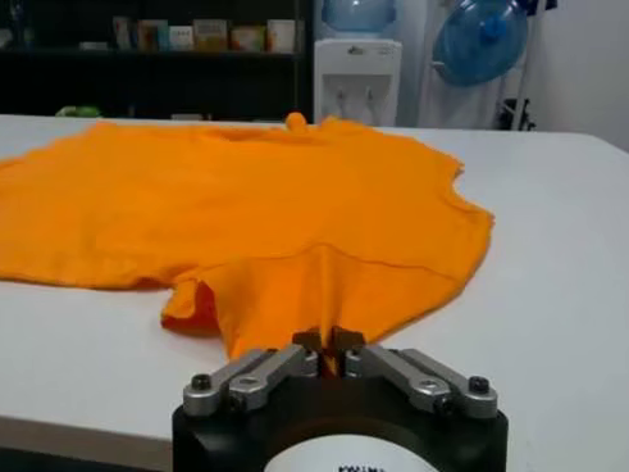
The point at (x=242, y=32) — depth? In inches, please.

About 67.2 in.

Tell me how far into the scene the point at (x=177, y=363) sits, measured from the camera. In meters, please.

Roughly 0.218 m from the viewpoint.

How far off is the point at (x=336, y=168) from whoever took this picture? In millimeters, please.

Looks like 496 mm.

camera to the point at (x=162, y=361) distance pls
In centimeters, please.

It's about 21.9 cm away.

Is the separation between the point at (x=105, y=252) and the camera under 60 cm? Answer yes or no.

yes

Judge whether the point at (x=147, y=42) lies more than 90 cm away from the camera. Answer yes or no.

yes

